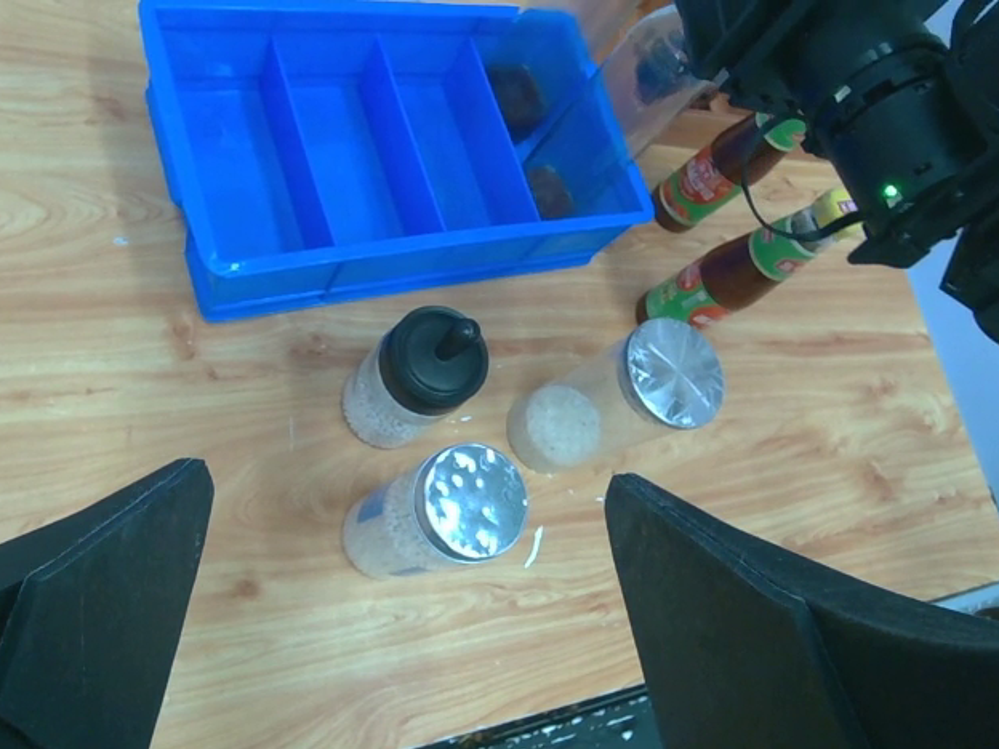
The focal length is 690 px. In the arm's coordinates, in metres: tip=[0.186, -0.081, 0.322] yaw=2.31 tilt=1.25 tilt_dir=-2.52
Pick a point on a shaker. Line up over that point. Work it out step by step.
Shaker: pixel (444, 519)
Going straight down, the gripper lands at: (237, 582)
Error right in the picture ≈ 0.078 m
Error up in the picture ≈ 0.023 m
Picture right, in the arm's axes = (cos(yaw), sin(yaw)) = (cos(2.31), sin(2.31)) = (-0.674, 0.739)
Picture up, in the arm's axes = (-sin(yaw), cos(yaw)) = (-0.739, -0.674)
Move = error right × picture right + error up × picture up = 0.078 × (-0.674, 0.739) + 0.023 × (-0.739, -0.674) = (-0.070, 0.042) m
New position = tip + move = (0.186, -0.081) + (-0.070, 0.042) = (0.116, -0.039) m
Distance to move = √((-0.070)² + 0.042²) = 0.082 m
Lined up to begin with (within 0.02 m)? 0.082 ≥ 0.02, so no
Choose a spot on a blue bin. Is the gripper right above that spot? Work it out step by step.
Blue bin: pixel (351, 192)
Going straight down, the gripper lands at: (237, 582)
Error right in the picture ≈ 0.056 m
Error up in the picture ≈ 0.296 m
Picture right, in the arm's axes = (cos(yaw), sin(yaw)) = (cos(2.31), sin(2.31)) = (-0.674, 0.739)
Picture up, in the arm's axes = (-sin(yaw), cos(yaw)) = (-0.739, -0.674)
Move = error right × picture right + error up × picture up = 0.056 × (-0.674, 0.739) + 0.296 × (-0.739, -0.674) = (-0.256, -0.158) m
New position = tip + move = (0.186, -0.081) + (-0.256, -0.158) = (-0.070, -0.239) m
Distance to move = √((-0.256)² + (-0.158)²) = 0.301 m
Lined up (within 0.02 m)? 0.301 ≥ 0.02, so no
